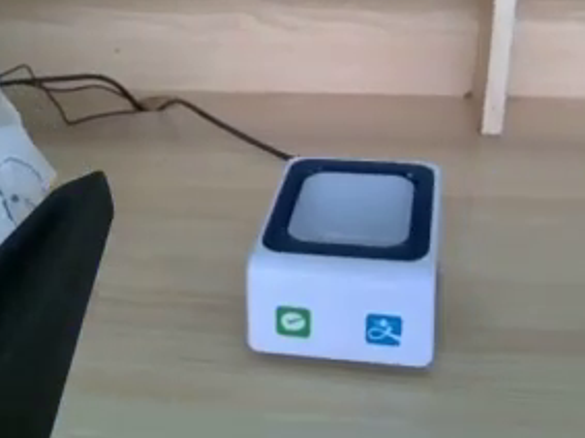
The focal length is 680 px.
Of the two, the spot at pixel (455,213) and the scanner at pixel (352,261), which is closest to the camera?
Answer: The scanner at pixel (352,261)
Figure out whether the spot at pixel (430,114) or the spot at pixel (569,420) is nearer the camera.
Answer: The spot at pixel (569,420)
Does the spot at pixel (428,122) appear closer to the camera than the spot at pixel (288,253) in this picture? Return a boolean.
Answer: False
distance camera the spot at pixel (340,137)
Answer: Around 610 mm
